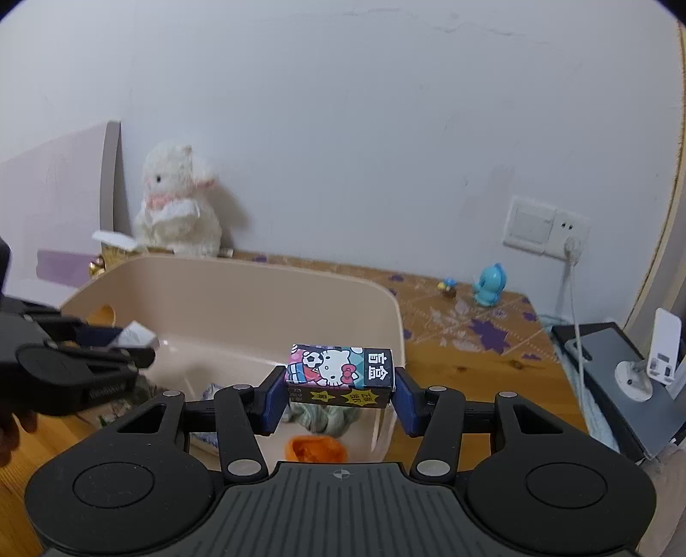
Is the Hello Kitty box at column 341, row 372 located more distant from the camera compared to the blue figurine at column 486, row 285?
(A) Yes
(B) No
(B) No
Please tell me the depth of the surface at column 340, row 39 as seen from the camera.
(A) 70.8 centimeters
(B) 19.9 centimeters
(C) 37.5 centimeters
(C) 37.5 centimeters
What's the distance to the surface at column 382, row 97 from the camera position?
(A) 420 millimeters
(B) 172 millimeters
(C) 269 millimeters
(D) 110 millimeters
(A) 420 millimeters
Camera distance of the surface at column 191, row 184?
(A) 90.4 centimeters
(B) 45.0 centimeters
(B) 45.0 centimeters
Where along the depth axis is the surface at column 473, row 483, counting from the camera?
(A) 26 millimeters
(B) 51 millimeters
(B) 51 millimeters
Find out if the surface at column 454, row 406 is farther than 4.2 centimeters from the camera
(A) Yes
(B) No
(A) Yes
